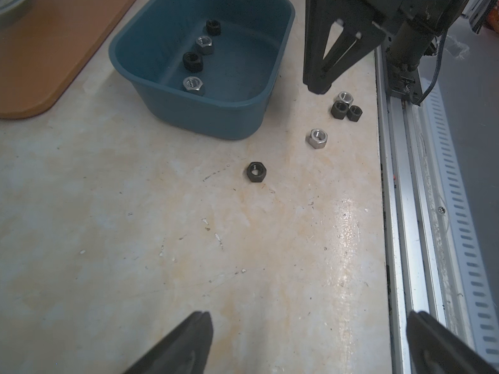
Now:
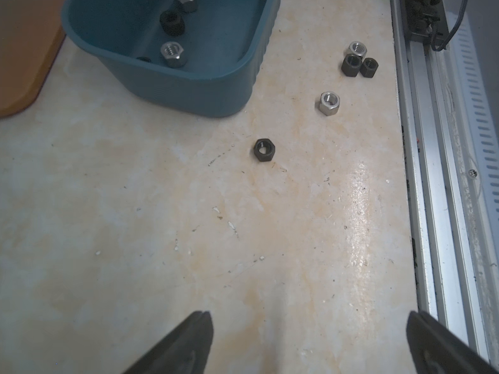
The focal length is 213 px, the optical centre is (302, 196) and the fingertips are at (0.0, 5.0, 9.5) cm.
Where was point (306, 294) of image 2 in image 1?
[283, 309]
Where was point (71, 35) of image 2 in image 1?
[115, 63]
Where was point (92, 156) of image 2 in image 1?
[94, 162]
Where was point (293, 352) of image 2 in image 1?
[265, 368]
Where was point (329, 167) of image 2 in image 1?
[314, 193]
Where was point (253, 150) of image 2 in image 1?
[246, 171]
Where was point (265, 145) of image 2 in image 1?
[257, 167]
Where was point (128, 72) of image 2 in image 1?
[155, 96]
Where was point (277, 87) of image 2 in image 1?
[274, 120]
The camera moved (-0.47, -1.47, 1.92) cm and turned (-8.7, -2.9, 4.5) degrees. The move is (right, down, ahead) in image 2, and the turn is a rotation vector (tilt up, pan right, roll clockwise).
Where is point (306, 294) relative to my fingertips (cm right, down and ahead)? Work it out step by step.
Same point in image 1: (283, 309)
Lens distortion: small
Corrected for the turn = (283, 309) rotated by (8.7, 2.9, -4.5) degrees = (302, 271)
Disparity in y = 271 - 294 = -23 px
Pixels from centre = 271 - 196 = 75 px
Depth = (focal length * move down - pixels from centre * move ahead) / disparity = (213 * (-1.47) - 75 * 1.92) / (-23) = (-313.11 - 144) / (-23) = -457.11 / (-23) = 19.9 cm
Right of the camera ~ 0.3 cm
Down from the camera ~ 8.5 cm
Offset = (right, down, depth) - fingertips = (0.3, 8.5, 19.9) - (0.0, 5.0, 9.5) = (0.3, 3.5, 10.4) cm
Between the fingers? no
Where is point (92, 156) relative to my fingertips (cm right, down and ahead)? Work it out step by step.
Same point in image 1: (94, 162)
Lens distortion: small
Corrected for the turn = (94, 162) rotated by (8.7, 2.9, -4.5) degrees = (105, 146)
Disparity in x = 105 - 92 = 13 px
Pixels from centre = 105 - 302 = -197 px
Depth = (focal length * move right - pixels from centre * move ahead) / disparity = (213 * (-0.47) - (-197) * 1.92) / 13 = (-100.11 - (-378.24)) / 13 = 278.13 / 13 = 21.4 cm
Right of the camera ~ -21.2 cm
Down from the camera ~ -3.8 cm
Offset = (right, down, depth) - fingertips = (-21.2, -3.8, 21.4) - (0.0, 5.0, 9.5) = (-21.2, -8.8, 11.9) cm
Between the fingers? no
